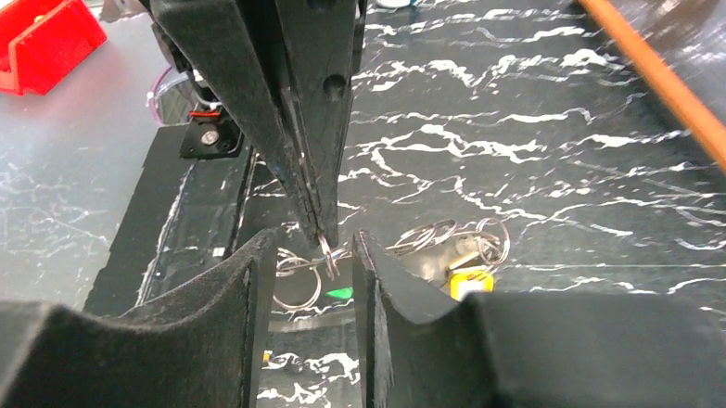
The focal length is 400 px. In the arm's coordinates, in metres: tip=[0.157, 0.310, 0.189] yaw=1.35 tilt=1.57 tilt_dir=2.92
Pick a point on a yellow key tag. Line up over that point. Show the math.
Yellow key tag: at (470, 280)
Where the gripper would land: (360, 372)
Error right in the picture ≈ 0.089 m
Error up in the picture ≈ 0.060 m
Picture right, in the arm's axes = (cos(yaw), sin(yaw)) = (cos(1.35), sin(1.35)) = (0.219, 0.976)
Picture up, in the arm's axes = (-sin(yaw), cos(yaw)) = (-0.976, 0.219)
Move = error right · picture right + error up · picture up = 0.089 · (0.219, 0.976) + 0.060 · (-0.976, 0.219) = (-0.039, 0.100) m
Target = tip + move = (0.157, 0.310) + (-0.039, 0.100) = (0.118, 0.410) m
Distance to move = √((-0.039)² + 0.100²) = 0.107 m
Lined up already (within 0.02 m)? 0.107 ≥ 0.02, so no
